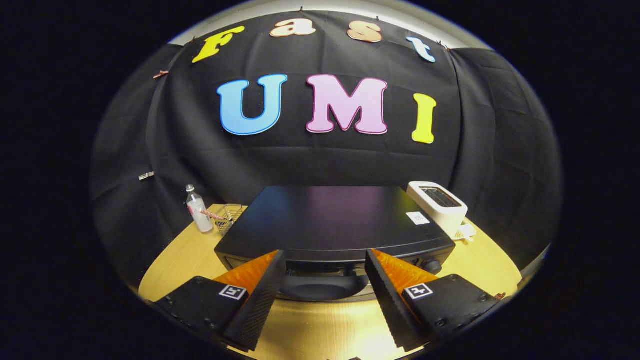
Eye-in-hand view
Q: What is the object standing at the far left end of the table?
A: A clear bottle
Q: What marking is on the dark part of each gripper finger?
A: Each one has a small square black-and-white marker on it.
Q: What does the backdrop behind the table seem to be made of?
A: It seems to be made of black fabric.
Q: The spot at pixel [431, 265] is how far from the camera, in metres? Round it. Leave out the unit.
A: 0.16
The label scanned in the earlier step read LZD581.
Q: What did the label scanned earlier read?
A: LZD581
